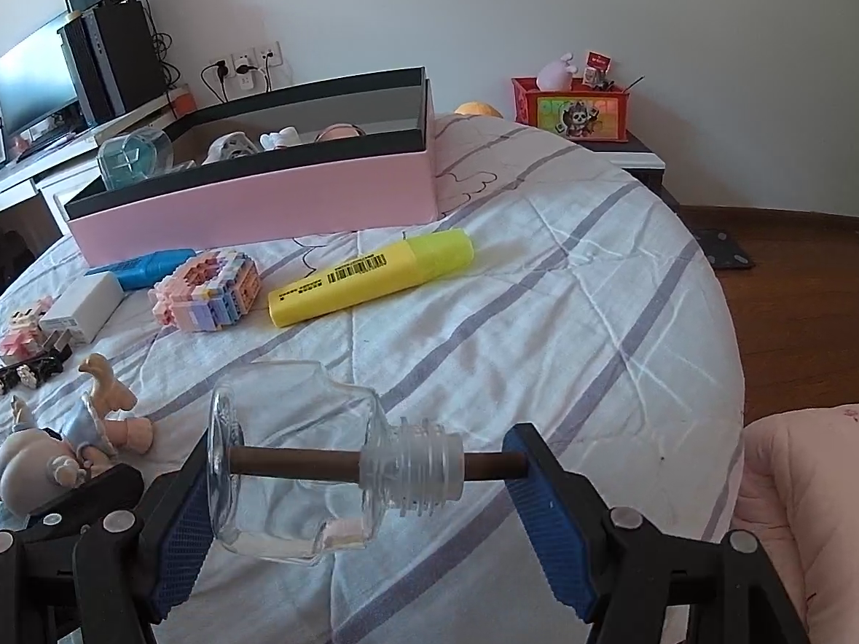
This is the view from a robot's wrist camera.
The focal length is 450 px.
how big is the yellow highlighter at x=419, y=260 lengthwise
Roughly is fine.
102 mm
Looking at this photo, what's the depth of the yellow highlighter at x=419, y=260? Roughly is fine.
209 mm
